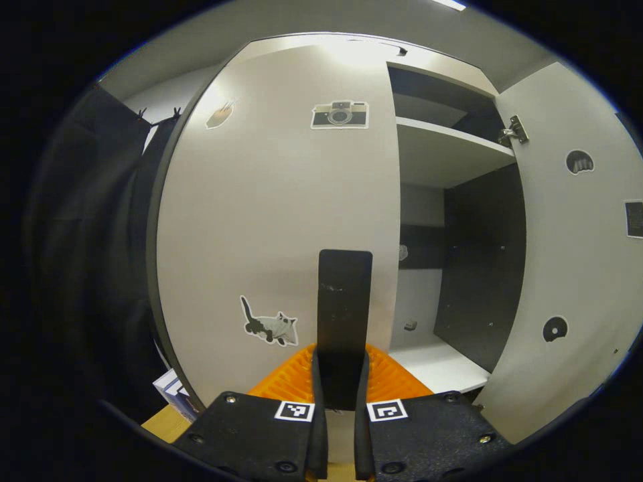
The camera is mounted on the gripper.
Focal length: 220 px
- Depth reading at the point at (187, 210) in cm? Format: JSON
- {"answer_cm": 20.3}
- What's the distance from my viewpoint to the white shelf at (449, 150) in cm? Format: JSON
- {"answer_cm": 26.5}
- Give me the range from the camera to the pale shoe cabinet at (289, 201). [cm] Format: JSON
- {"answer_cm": 19.0}
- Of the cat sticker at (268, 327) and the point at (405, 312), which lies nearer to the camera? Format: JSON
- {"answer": "cat sticker at (268, 327)"}
